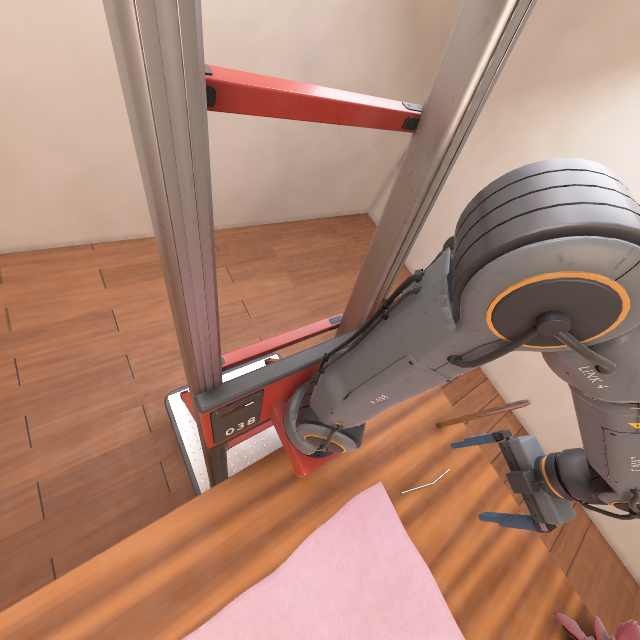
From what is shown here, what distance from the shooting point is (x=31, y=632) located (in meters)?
0.427

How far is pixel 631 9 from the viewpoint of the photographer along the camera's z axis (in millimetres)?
1161

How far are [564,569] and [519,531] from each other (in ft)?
4.592

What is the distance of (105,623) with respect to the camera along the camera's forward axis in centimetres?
45.6

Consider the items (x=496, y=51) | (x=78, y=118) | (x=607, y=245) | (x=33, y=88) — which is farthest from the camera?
(x=78, y=118)

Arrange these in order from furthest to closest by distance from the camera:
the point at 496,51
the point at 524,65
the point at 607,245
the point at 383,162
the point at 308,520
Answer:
the point at 383,162 > the point at 524,65 > the point at 308,520 > the point at 496,51 > the point at 607,245

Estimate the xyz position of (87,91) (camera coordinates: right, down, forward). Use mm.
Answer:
(-844, -830, 1017)

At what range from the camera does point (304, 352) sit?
0.580 m

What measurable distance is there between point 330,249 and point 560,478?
1.953 m

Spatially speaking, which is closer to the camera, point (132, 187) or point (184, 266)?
point (184, 266)

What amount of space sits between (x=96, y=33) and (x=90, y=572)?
4.823ft

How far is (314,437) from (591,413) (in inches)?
14.21

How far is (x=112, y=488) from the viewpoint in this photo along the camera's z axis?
108.4 centimetres

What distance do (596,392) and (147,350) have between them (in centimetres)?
156.6

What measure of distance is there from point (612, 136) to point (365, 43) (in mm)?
1233

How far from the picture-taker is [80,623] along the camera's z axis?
44.7 cm

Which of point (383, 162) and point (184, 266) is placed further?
point (383, 162)

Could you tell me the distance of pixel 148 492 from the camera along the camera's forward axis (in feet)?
3.661

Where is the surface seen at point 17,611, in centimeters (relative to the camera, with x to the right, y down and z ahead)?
(-46.6, 44.9, 43.2)

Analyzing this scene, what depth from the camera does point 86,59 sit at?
3.117 feet

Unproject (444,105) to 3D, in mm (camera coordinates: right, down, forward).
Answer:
(171, -294, 384)

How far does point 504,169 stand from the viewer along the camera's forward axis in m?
1.668

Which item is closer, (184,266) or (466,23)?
(184,266)
